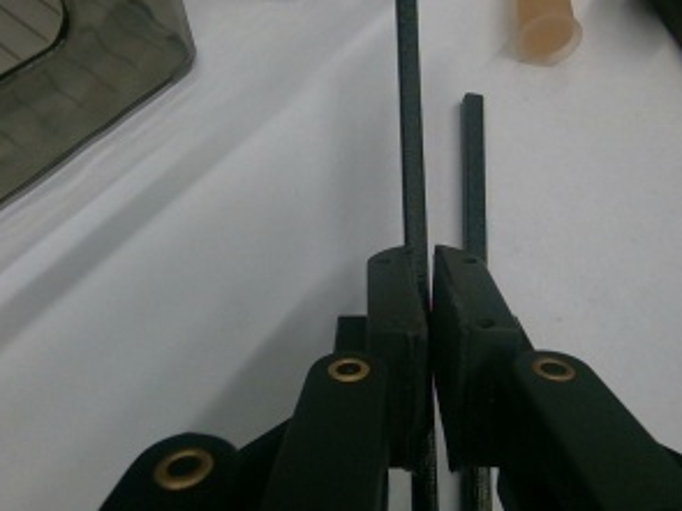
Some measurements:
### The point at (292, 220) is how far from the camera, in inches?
5.6 inches

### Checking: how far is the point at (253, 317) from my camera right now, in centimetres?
13.0 centimetres

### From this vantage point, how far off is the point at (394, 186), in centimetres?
14.9 centimetres

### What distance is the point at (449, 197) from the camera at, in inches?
5.8 inches

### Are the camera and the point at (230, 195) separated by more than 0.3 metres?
Nope

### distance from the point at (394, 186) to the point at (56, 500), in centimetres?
11.3 centimetres

